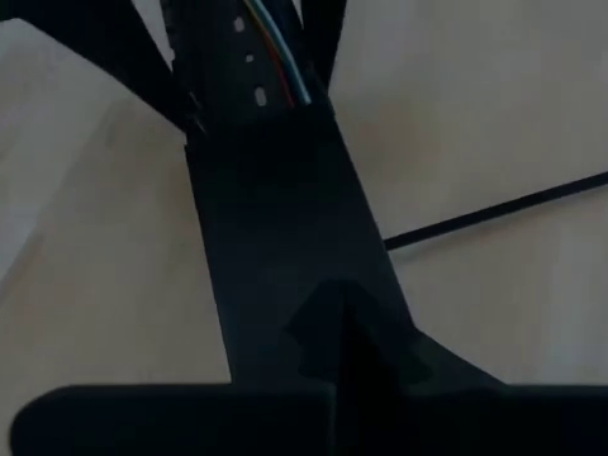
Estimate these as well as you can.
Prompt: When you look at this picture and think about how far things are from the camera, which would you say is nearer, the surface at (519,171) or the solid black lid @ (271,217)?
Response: The solid black lid @ (271,217).

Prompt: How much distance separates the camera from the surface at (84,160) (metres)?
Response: 0.179 m.

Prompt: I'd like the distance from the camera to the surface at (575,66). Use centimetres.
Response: 15.3 cm.

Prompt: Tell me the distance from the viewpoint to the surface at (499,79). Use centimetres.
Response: 15.7 cm.

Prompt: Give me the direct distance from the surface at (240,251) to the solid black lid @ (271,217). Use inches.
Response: 0.5 in.

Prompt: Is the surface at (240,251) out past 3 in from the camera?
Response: Yep.

